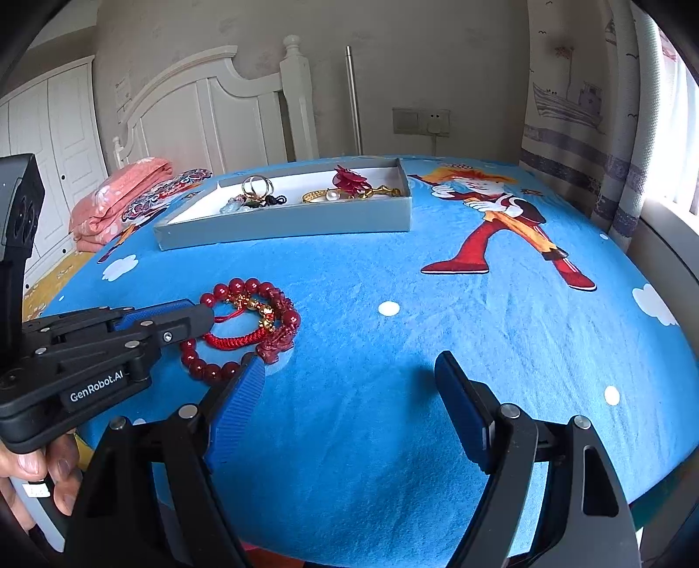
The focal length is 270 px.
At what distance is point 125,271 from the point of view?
253 millimetres

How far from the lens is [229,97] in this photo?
2.511ft

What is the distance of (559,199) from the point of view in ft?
0.994

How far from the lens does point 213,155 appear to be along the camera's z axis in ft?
3.131

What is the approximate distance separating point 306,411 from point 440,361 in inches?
2.55

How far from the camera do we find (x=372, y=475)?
0.088m

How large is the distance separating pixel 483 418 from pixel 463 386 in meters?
0.019

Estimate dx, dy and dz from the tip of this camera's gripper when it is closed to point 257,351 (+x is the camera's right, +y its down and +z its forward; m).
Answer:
(-0.050, -0.004, 0.002)

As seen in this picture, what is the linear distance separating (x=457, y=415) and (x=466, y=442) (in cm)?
1.3

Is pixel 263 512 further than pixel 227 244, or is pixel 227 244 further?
pixel 227 244

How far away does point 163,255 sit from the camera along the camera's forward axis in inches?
10.47

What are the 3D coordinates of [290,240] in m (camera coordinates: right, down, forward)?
(-0.057, -0.045, 0.245)

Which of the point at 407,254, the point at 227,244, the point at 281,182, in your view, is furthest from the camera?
the point at 281,182

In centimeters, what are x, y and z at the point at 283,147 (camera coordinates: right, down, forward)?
(-24.5, -50.6, 85.3)

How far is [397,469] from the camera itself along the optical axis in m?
0.089

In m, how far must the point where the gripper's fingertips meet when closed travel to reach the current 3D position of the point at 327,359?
0.016

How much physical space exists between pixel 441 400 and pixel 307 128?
901 millimetres

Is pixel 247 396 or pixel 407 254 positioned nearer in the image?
pixel 247 396

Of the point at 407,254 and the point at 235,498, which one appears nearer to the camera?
the point at 235,498

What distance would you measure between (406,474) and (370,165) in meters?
0.368

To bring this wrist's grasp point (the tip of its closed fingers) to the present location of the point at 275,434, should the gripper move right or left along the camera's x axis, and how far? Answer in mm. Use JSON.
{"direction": "left", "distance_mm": 35}

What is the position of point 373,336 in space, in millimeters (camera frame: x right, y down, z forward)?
(12, 26, 147)

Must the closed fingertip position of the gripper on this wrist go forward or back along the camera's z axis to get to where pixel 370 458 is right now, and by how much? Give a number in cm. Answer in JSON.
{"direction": "back", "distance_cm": 3.5}

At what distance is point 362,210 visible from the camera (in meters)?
0.225

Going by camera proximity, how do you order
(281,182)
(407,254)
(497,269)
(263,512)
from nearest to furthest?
(263,512), (497,269), (407,254), (281,182)

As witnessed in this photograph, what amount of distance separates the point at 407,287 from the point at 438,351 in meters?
0.055

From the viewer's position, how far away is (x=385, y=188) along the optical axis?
1.000 feet
